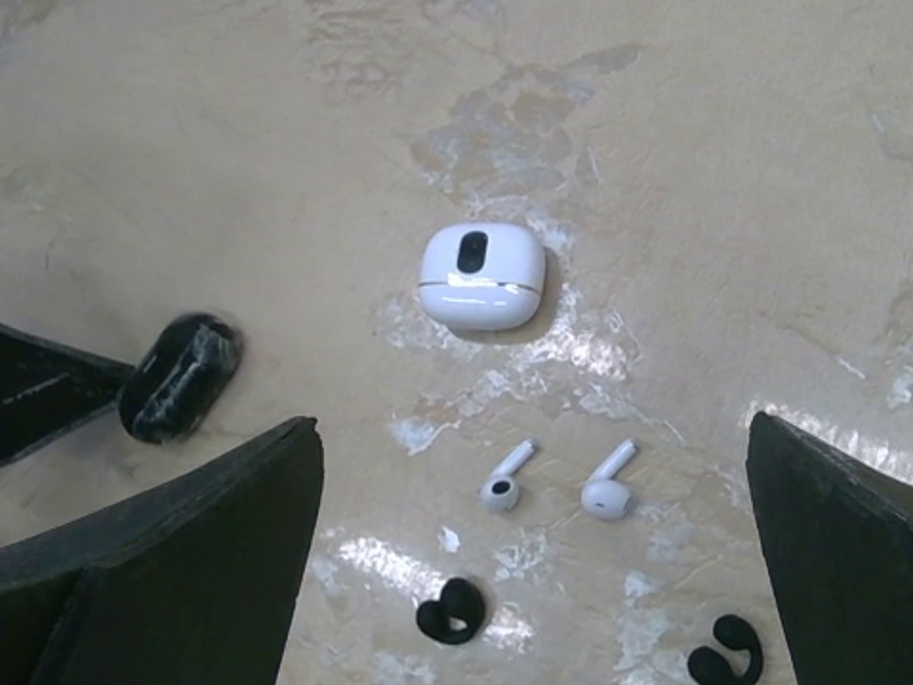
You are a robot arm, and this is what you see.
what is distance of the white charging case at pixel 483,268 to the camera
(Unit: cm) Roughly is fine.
Approximately 30 centimeters.
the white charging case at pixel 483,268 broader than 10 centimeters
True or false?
False.
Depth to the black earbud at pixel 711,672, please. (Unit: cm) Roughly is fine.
Approximately 25 centimeters.
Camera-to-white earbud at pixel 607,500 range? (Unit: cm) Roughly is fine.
Approximately 28 centimeters.
